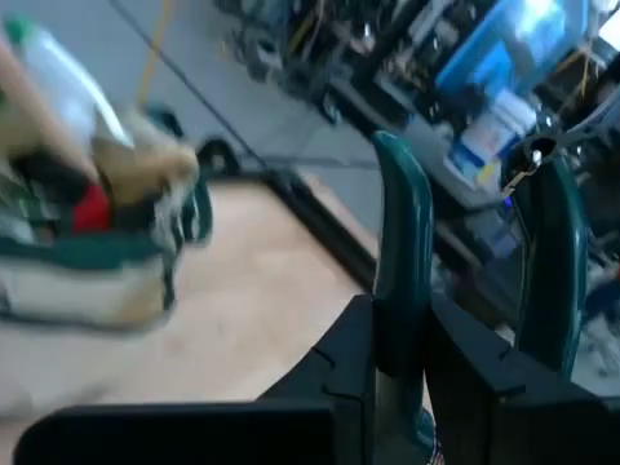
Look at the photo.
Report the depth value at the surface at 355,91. 1.040 meters
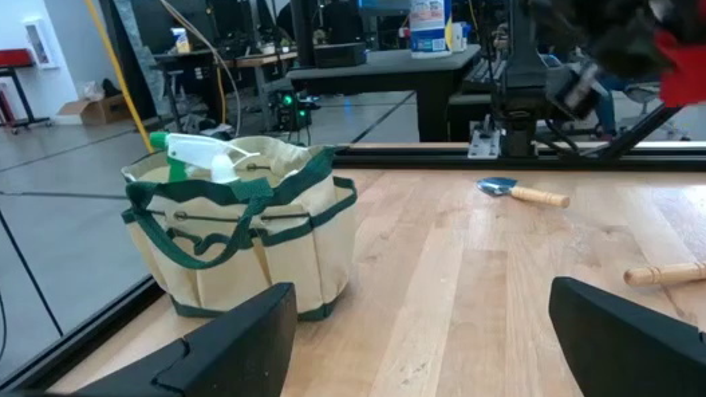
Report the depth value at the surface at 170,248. 0.340 meters
